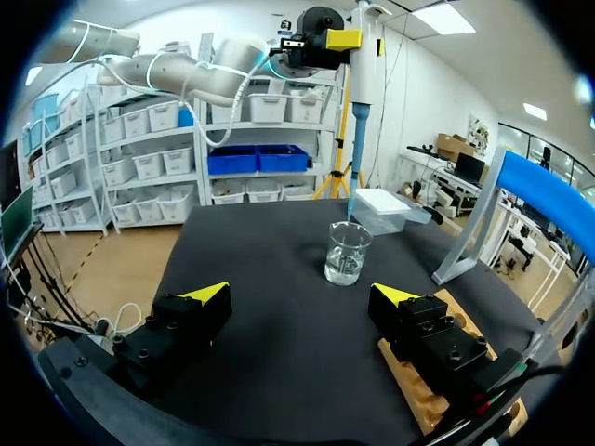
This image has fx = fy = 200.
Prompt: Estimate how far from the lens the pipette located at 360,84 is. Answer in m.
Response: 0.17

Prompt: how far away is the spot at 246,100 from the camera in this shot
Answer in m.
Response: 1.40

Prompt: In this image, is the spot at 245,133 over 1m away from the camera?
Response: Yes.

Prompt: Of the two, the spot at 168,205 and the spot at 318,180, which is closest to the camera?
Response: spot at 168,205

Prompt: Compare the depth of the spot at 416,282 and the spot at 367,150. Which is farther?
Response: spot at 367,150

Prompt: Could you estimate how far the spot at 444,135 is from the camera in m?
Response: 2.27

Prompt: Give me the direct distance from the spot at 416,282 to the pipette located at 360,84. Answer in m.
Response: 0.32

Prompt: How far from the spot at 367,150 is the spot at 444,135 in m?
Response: 1.47

